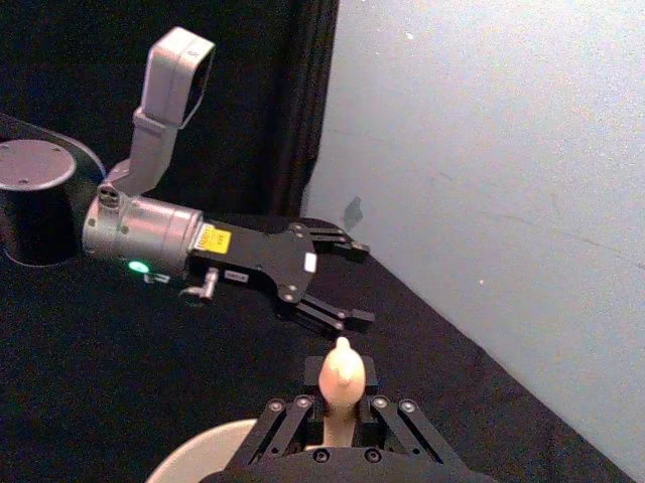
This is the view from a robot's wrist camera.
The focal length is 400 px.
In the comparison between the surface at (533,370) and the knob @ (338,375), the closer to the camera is the knob @ (338,375).
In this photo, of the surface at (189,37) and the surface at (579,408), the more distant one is the surface at (579,408).
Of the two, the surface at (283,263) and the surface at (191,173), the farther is the surface at (191,173).
